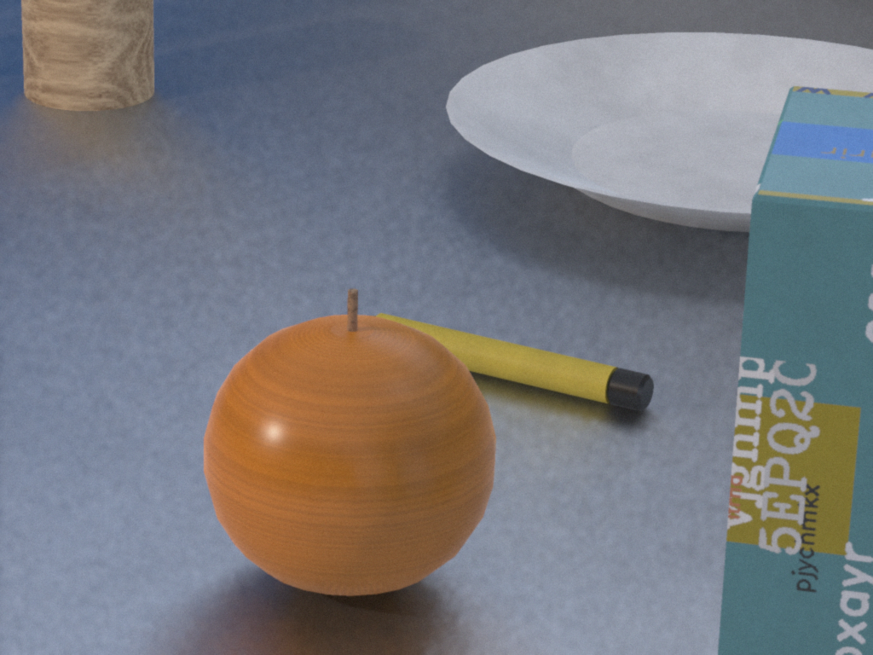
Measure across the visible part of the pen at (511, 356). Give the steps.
Actual size ~ 1.0 cm
Opposite edges: (506, 379), (514, 344)
Size in pixels = sqrt((514 - 506)**2 + (379 - 344)**2) = 36 px
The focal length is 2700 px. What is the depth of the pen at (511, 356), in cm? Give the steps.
Distance = focal length * actual size / size in pixels = 2700 * 1.0 / 36 = 75.0 cm
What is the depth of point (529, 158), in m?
0.94
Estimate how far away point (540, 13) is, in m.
1.16
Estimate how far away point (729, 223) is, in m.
0.90
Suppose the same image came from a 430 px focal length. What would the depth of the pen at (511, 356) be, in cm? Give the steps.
Distance = focal length * actual size / size in pixels = 430 * 1.0 / 36 = 11.9 cm
